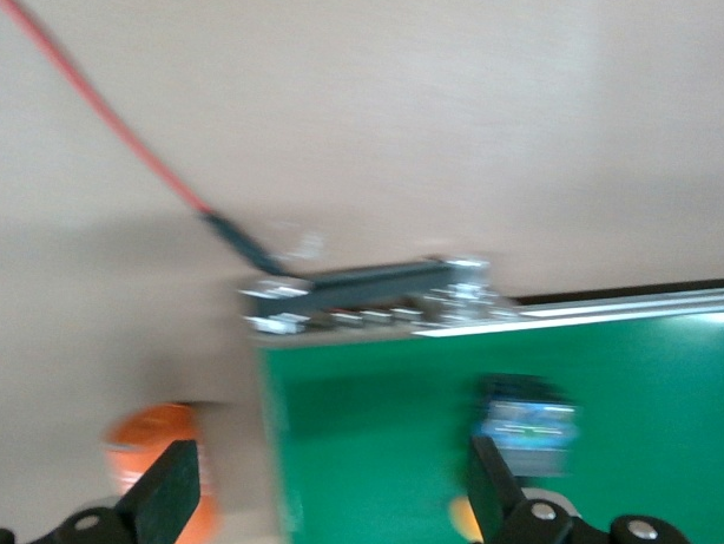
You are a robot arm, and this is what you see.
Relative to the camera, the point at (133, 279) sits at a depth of 269 millimeters.
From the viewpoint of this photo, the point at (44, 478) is 295 millimeters away.
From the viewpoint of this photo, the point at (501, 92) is 263 millimeters away.
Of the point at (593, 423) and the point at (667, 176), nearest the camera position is the point at (593, 423).
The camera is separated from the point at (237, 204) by 264 millimeters.
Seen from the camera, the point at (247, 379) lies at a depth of 292 millimeters.
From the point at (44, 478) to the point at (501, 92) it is 375 millimeters.
